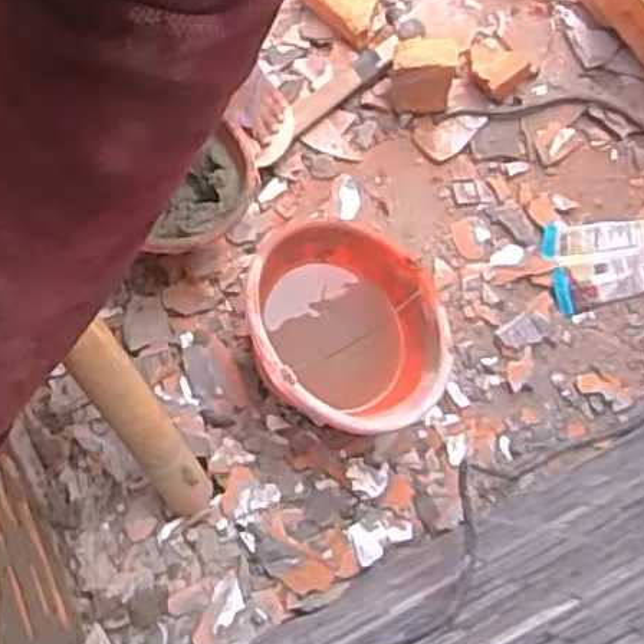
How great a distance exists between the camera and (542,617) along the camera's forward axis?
2.432 feet

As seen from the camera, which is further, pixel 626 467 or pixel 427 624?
pixel 626 467

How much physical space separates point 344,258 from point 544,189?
1.165 feet

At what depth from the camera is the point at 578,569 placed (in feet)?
2.67

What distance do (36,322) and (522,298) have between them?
3.136 ft

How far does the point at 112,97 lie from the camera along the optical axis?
247 mm

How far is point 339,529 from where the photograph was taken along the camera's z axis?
108.0cm

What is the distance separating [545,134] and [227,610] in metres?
0.77

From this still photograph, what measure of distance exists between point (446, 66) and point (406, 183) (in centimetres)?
18.2

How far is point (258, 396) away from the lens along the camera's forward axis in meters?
1.09

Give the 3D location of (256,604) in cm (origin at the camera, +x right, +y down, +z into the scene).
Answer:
(-8.4, 31.9, 102.7)

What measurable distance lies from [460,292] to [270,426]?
12.58 inches

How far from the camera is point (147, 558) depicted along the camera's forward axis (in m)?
1.02

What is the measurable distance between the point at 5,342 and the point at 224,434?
0.76 m

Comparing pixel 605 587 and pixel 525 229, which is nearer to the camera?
pixel 605 587

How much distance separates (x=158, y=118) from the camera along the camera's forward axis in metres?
0.26

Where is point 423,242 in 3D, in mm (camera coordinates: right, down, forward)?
(135, -117, 1188)

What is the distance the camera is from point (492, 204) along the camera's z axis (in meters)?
1.21

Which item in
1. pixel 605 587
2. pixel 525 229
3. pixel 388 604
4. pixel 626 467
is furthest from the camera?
pixel 525 229

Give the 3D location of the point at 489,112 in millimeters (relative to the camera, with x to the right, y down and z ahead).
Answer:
(237, -307, 1219)

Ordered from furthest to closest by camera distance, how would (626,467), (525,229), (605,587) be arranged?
(525,229) > (626,467) > (605,587)

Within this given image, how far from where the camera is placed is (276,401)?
109.6 centimetres

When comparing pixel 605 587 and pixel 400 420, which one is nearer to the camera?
pixel 605 587
